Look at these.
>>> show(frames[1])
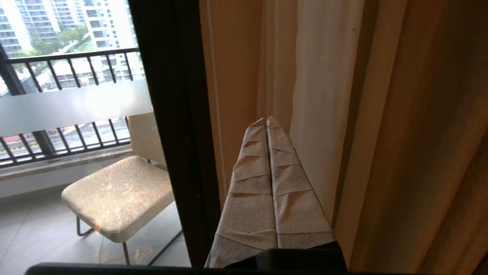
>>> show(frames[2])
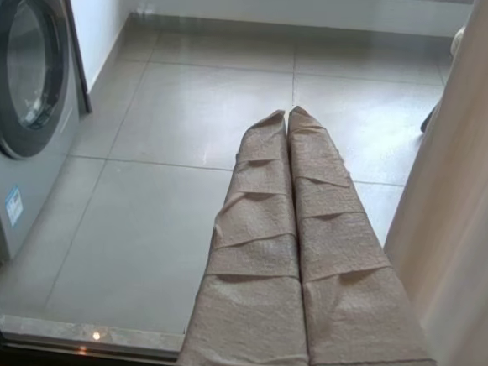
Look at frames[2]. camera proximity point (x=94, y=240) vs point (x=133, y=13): Point (x=94, y=240).
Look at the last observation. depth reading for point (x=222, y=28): 83.5 in.
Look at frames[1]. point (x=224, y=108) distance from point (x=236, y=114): 1.0 in.
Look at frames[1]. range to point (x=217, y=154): 21.6 in.
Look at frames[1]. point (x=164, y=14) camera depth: 17.0 in.
